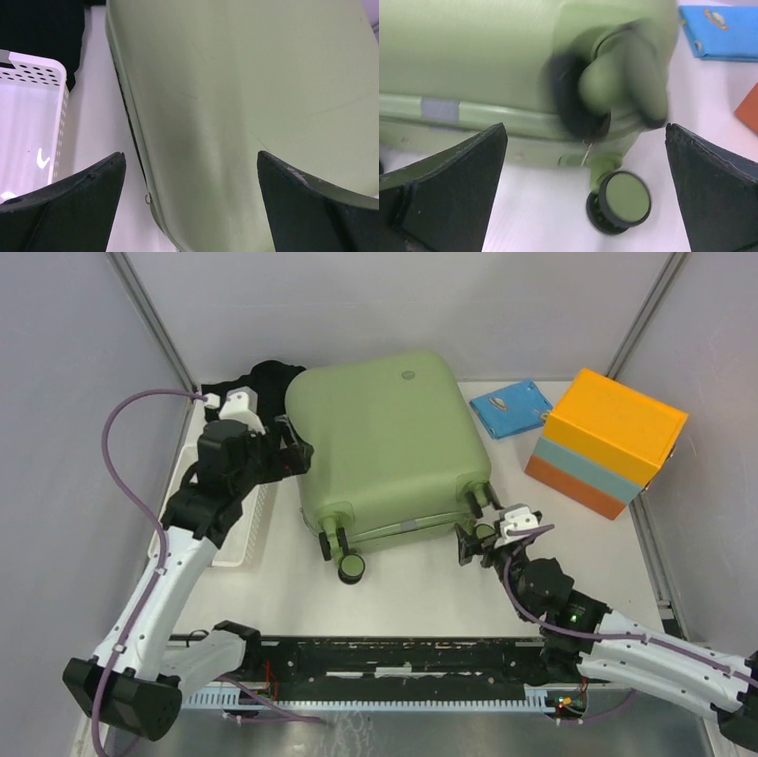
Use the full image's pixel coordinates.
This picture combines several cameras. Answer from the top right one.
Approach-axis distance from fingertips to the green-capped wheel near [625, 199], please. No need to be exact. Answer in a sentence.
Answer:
The axial distance from the jaws to the green-capped wheel near [625, 199] is 0.01 m.
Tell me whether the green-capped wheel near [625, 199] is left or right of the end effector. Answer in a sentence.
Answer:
Aligning the TCP with the green-capped wheel near [625, 199] requires a shift to the right.
